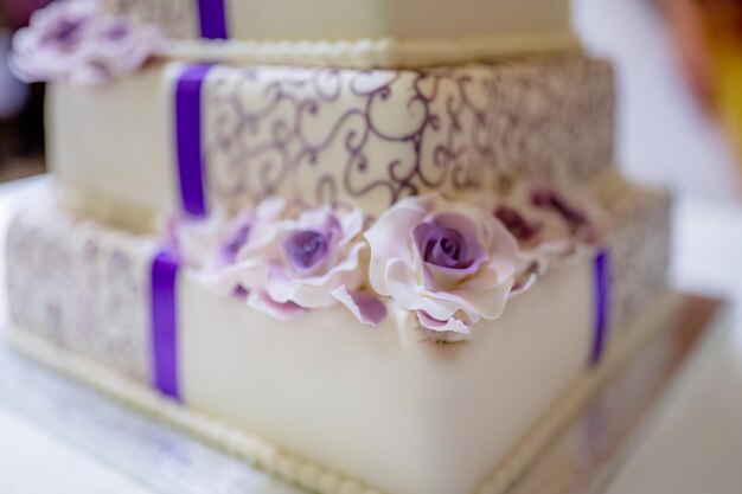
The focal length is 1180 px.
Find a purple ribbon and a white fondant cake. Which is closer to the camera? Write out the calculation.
Purple ribbon: at (191, 139), depth ≈ 63.3 cm
White fondant cake: at (332, 130), depth ≈ 56.7 cm
Comparison: 56.7 < 63.3
Answer: white fondant cake
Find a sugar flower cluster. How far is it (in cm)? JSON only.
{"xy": [391, 256], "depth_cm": 51.2}
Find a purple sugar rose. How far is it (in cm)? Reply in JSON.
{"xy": [294, 262], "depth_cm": 54.5}
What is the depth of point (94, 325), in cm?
66.0
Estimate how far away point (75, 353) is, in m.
0.679
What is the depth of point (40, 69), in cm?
69.8
